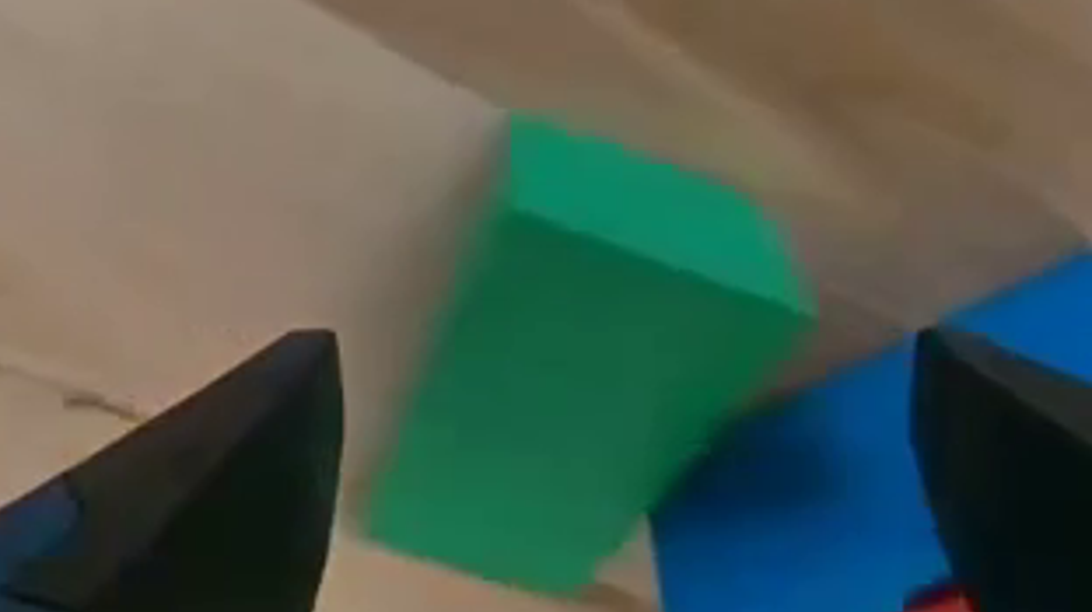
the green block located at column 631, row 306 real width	3 cm
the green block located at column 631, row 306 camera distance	12 cm
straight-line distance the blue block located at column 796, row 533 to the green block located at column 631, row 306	3 cm
